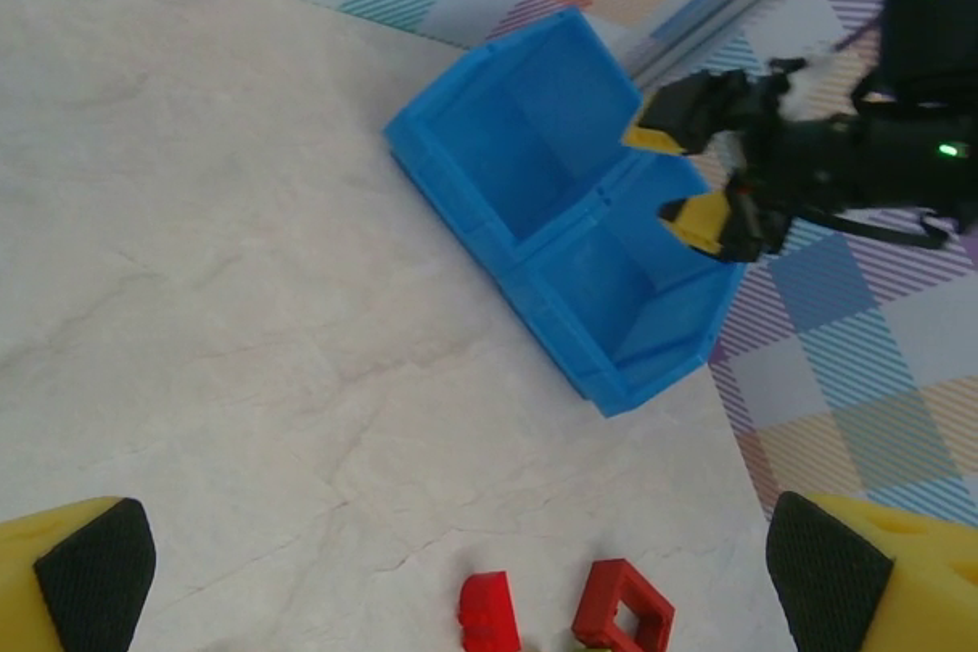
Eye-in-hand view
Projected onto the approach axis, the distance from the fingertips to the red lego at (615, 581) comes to 255 mm.
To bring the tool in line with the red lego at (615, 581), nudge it right.
